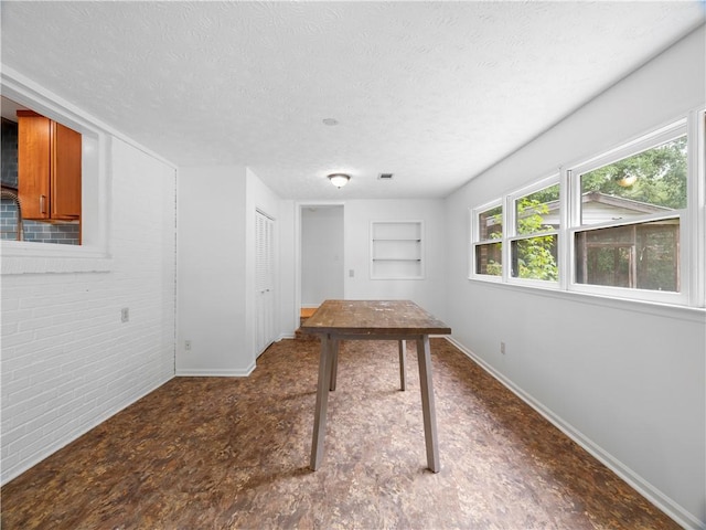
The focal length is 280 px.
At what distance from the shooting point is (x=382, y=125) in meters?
2.22

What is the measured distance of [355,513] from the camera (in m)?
1.39

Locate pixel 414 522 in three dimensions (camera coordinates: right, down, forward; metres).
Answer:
(0.29, 1.23, 1.34)

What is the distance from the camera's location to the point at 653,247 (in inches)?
62.1

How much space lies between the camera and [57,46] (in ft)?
4.65

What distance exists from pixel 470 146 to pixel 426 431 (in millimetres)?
2393

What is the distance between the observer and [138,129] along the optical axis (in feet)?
7.51

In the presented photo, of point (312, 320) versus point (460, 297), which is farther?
point (460, 297)

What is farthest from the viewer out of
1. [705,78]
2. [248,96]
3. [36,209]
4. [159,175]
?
[159,175]

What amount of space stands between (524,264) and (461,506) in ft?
7.21

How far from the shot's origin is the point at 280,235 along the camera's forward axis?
4.74 m

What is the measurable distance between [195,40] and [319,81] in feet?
2.10

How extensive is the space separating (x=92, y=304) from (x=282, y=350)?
2377mm

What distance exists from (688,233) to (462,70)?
4.56ft

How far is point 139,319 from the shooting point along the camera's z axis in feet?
8.58

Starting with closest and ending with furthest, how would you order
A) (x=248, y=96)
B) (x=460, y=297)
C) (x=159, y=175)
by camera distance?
(x=248, y=96) → (x=159, y=175) → (x=460, y=297)

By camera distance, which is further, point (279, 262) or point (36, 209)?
point (279, 262)

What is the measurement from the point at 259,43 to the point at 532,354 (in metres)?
2.98

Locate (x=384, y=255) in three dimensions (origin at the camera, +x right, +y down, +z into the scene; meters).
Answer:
(0.56, -0.17, 4.98)

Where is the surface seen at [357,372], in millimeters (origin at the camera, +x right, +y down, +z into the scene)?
(57, 1234, 3221)

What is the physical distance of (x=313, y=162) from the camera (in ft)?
10.1

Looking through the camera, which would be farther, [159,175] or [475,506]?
[159,175]

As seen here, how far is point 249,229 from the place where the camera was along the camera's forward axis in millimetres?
3244
